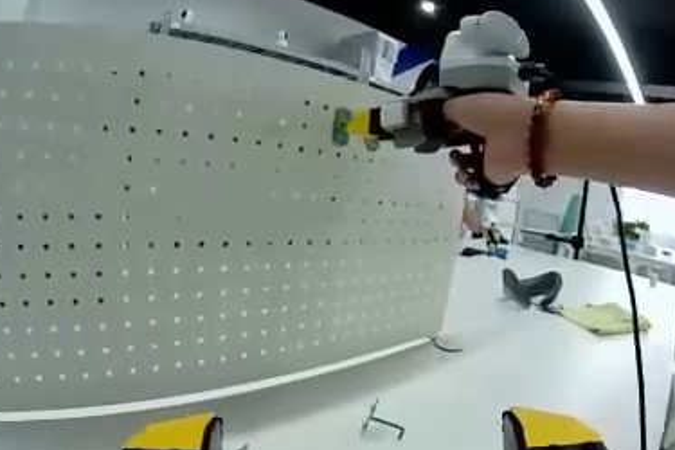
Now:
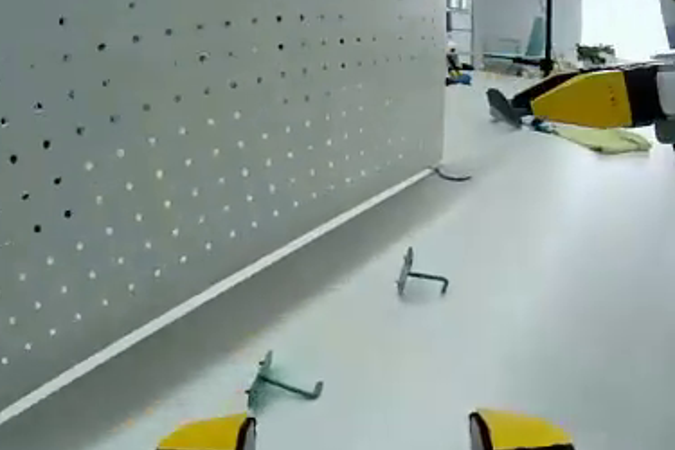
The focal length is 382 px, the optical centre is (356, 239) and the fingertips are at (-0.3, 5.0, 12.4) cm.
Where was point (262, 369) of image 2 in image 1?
out of view
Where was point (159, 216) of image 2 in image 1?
[168, 327]
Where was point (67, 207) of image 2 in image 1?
[101, 296]
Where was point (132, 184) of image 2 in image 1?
[153, 297]
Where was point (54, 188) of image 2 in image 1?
[96, 278]
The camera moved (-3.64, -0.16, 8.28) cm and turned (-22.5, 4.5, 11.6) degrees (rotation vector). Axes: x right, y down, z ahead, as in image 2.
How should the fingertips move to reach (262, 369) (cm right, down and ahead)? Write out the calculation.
Match in image 1: out of view, so can't triangulate
Depth ~ 23.9 cm
Right of the camera ~ -6.3 cm
Down from the camera ~ 8.7 cm
From the fingertips = (right, down, depth) - fingertips = (-6.3, 8.7, 23.9) - (-0.3, 5.0, 12.4) = (-6.0, 3.7, 11.5) cm
Between the fingers? no
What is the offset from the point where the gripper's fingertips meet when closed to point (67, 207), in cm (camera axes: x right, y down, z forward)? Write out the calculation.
Match in image 1: (101, 296)
Lens distortion: too large to triangulate
Depth ~ 20.6 cm
Right of the camera ~ -19.8 cm
Down from the camera ~ -2.1 cm
From the fingertips = (right, down, depth) - fingertips = (-19.8, -2.1, 20.6) - (-0.3, 5.0, 12.4) = (-19.5, -7.1, 8.2) cm
Between the fingers? no
